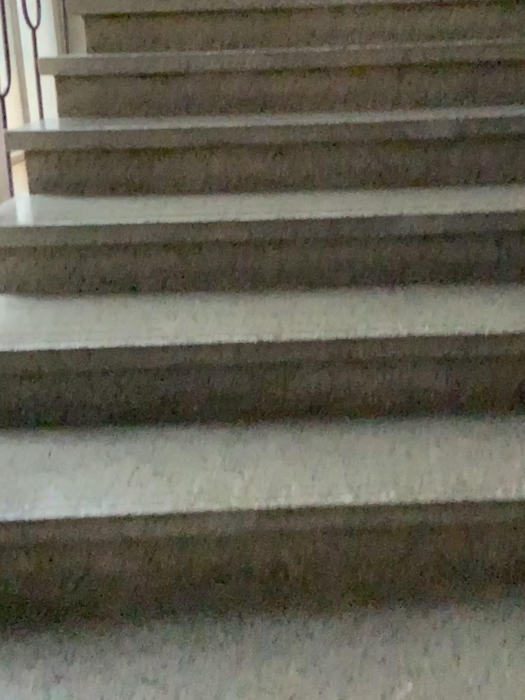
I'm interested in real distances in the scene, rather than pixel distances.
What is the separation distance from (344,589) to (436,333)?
19.1 inches

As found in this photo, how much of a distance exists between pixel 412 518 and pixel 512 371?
15.4 inches

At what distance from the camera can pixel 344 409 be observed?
1.63 meters

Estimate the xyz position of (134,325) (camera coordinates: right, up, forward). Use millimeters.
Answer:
(-243, 47, 1687)

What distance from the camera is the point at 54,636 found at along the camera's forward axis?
135 cm

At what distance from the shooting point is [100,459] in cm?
153

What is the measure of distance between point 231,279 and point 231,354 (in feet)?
1.03

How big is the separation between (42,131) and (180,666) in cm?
139

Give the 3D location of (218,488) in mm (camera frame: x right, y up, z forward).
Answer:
(-68, -217, 1408)

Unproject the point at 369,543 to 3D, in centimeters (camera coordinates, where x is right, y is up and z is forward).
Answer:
(16, -30, 138)

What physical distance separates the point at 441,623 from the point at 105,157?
1.34 m

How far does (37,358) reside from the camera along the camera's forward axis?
1581mm

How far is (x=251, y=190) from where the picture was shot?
81.0 inches

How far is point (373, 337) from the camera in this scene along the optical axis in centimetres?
160

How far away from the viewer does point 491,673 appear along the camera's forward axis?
122cm

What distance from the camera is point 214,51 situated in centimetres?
240

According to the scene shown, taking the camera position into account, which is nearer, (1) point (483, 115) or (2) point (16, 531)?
(2) point (16, 531)

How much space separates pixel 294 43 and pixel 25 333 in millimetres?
1229

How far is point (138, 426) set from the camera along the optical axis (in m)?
1.66

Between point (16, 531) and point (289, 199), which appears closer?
point (16, 531)
